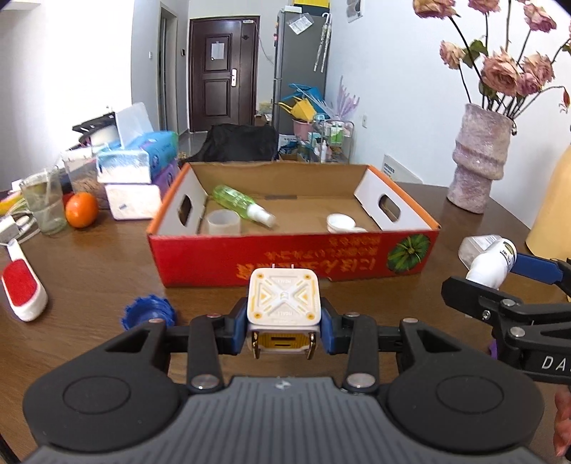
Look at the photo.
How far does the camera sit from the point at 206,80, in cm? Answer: 381.5
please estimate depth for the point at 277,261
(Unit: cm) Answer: 27.2
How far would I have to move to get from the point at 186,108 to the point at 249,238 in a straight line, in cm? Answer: 457.0
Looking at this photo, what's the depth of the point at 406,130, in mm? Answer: 1209
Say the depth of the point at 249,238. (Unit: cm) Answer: 24.9
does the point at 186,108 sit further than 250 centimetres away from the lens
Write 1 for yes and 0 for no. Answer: 1
